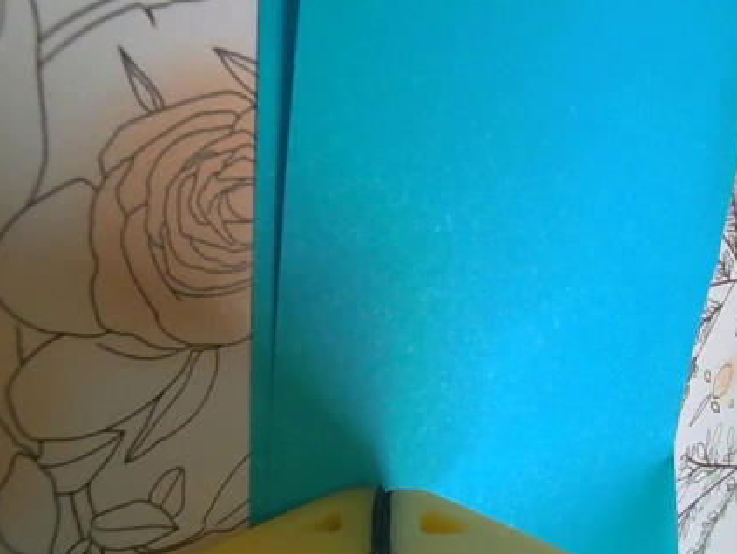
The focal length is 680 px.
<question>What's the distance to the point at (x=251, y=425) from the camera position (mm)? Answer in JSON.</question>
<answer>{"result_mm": 77}</answer>
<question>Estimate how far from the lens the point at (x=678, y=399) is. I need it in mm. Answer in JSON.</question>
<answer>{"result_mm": 142}</answer>
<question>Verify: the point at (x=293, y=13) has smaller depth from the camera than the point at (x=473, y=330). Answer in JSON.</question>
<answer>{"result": true}</answer>
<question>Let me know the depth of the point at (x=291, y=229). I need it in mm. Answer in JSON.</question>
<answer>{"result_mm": 73}</answer>
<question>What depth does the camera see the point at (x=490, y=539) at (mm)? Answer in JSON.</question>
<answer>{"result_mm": 75}</answer>
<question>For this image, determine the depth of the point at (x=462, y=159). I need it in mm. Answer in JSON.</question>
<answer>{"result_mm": 85}</answer>
